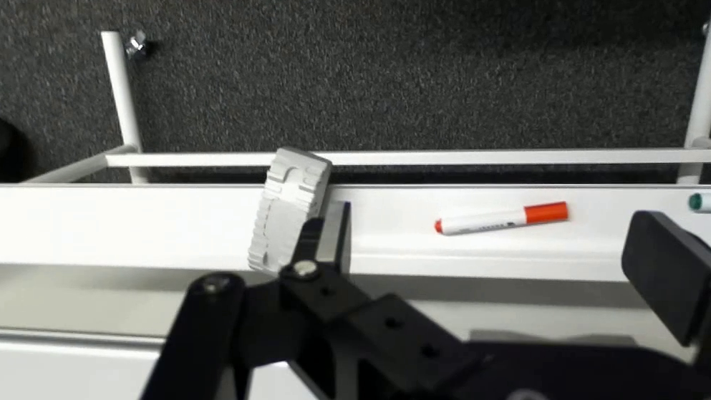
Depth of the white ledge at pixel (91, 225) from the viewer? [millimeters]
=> 639 mm.
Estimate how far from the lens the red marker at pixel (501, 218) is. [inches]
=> 20.7 in.
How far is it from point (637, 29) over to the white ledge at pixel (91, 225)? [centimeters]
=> 103.3 cm.
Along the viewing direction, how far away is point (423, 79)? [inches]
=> 44.9 in.
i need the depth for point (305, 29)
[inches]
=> 45.6 in.
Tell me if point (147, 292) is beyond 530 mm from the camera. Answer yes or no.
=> Yes.
